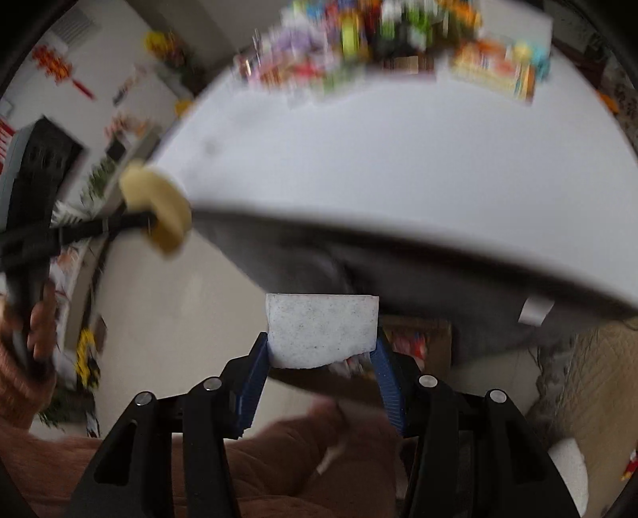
The range from the camera to the white foam block at column 313, row 331 is eleven centimetres.
A ruler laid along the white foam block at column 313, row 331 would read about five centimetres.
